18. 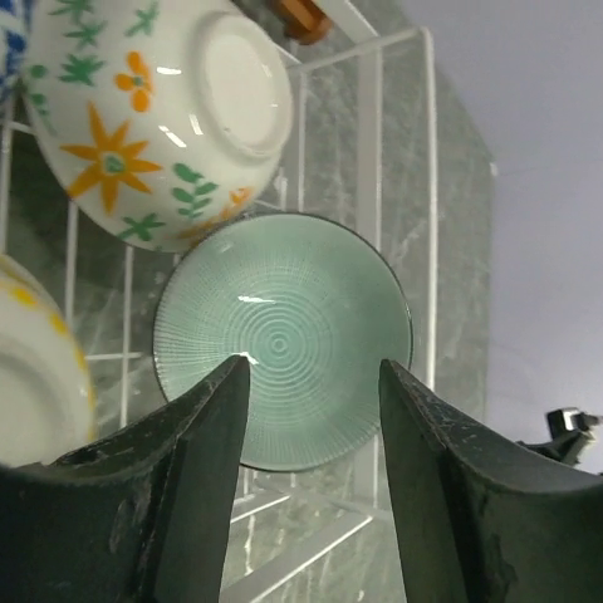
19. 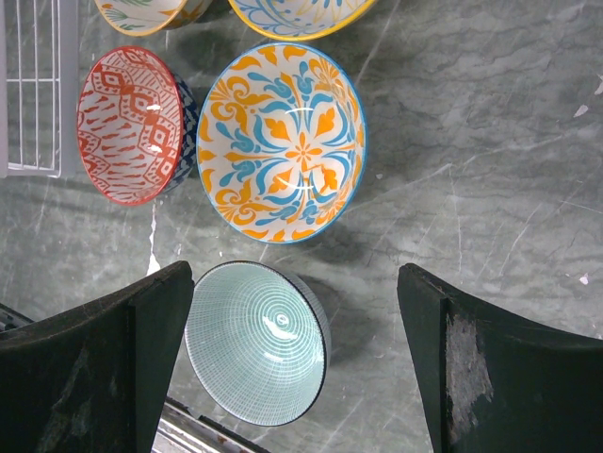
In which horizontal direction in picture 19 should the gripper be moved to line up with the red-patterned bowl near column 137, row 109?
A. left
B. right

A.

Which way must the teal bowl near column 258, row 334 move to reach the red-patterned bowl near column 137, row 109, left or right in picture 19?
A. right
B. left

B.

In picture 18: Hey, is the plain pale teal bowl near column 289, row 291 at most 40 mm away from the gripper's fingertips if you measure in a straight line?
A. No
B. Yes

A.

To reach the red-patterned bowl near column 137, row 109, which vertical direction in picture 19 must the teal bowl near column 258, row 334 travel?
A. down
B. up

B.

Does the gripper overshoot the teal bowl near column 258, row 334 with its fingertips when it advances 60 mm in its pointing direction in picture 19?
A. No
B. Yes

B.

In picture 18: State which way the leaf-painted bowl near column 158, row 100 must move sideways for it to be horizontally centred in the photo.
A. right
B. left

A.

